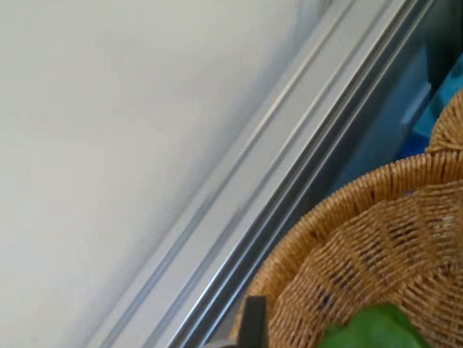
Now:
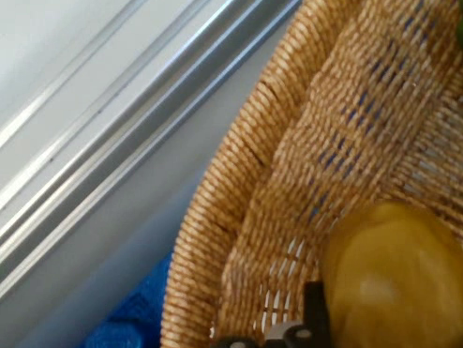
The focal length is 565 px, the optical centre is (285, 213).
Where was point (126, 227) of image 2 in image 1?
out of view
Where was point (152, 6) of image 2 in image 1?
out of view
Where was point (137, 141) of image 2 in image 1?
out of view
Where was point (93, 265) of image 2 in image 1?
out of view
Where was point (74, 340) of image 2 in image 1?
out of view
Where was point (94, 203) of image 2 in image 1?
out of view
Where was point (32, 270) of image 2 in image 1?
out of view
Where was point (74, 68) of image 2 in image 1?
out of view
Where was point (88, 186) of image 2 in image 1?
out of view
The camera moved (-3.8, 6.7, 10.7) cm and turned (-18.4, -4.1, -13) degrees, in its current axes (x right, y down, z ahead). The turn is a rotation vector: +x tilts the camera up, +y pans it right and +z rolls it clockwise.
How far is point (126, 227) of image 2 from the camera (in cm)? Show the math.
Same point in image 1: out of view, so can't triangulate
Depth by eye ≈ 42.1 cm
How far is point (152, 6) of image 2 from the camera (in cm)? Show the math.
Same point in image 1: out of view, so can't triangulate
Depth by eye ≈ 31.5 cm
